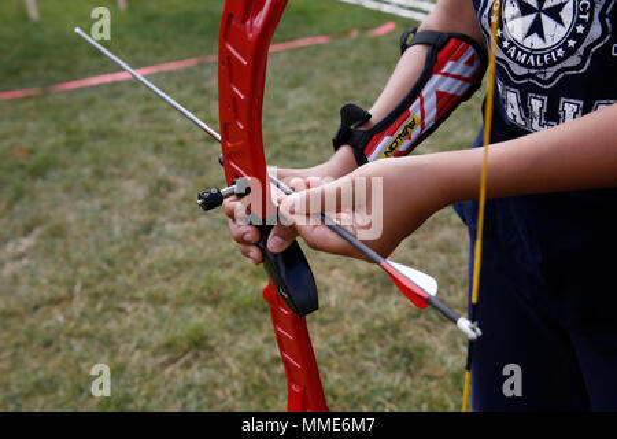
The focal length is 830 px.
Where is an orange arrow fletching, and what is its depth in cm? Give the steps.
Location: (406, 286)
Edges: (381, 262), (427, 306)
Size in the image = sqrt((427 - 381)^2 + (306 - 262)^2) = 64 px
Actual size: about 5.0 cm
Distance from the camera = focal length * actual size / size in the image = 830 * 5.0 / 64 = 64.8 cm
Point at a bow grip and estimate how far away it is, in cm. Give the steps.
Location: (289, 275)
Edges: (261, 225), (311, 312)
Size in the image = sqrt((311 - 261)^2 + (312 - 225)^2) = 100 px
Actual size: about 10.2 cm
Distance from the camera = focal length * actual size / size in the image = 830 * 10.2 / 100 = 84.7 cm
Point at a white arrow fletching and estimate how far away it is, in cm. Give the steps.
Location: (417, 277)
Edges: (388, 261), (436, 290)
Size in the image = sqrt((436 - 388)^2 + (290 - 261)^2) = 56 px
Actual size: about 4.6 cm
Distance from the camera = focal length * actual size / size in the image = 830 * 4.6 / 56 = 68.2 cm
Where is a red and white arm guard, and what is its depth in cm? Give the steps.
Location: (422, 99)
Edges: (355, 155), (479, 44)
Size in the image = sqrt((479 - 355)^2 + (155 - 44)^2) = 166 px
Actual size: about 18.2 cm
Distance from the camera = focal length * actual size / size in the image = 830 * 18.2 / 166 = 91.0 cm
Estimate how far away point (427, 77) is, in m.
0.905
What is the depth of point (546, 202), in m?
0.833
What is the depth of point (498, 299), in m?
0.942
